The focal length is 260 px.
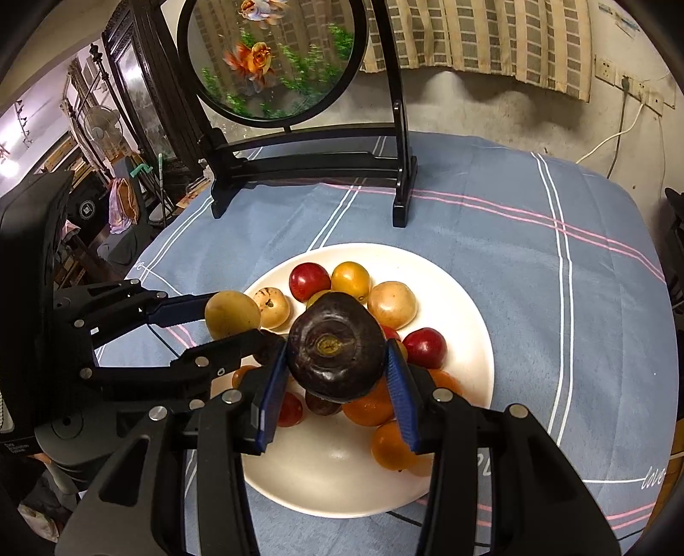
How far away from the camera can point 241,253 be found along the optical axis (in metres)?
0.36

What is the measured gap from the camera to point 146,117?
1.05m

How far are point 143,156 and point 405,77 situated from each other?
69.62 inches

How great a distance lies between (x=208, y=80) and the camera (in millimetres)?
288

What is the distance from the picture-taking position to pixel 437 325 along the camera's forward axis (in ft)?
0.73

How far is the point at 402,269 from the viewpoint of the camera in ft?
0.84

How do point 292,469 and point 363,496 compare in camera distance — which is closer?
point 363,496

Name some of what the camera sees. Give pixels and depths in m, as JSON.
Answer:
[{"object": "white plate", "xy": [464, 298], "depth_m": 0.211}, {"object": "dark purple fruit", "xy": [336, 349], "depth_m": 0.105}, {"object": "black stand", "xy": [308, 163], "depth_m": 0.389}, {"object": "yellow-green pear-like fruit", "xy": [232, 314], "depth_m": 0.150}]

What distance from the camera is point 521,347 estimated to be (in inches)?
7.53

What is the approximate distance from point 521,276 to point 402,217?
16.3cm

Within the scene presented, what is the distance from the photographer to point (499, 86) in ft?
1.84

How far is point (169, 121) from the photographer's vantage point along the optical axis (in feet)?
3.35

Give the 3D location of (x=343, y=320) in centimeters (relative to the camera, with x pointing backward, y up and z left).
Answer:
(-11.0, -1.7, -0.2)

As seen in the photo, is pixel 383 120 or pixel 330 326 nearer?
pixel 330 326

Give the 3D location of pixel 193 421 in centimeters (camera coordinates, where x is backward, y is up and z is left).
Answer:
(-6.5, -4.5, 4.7)

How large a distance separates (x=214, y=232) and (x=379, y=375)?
0.41 m

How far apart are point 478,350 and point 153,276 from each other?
484 mm

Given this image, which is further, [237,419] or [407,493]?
[407,493]
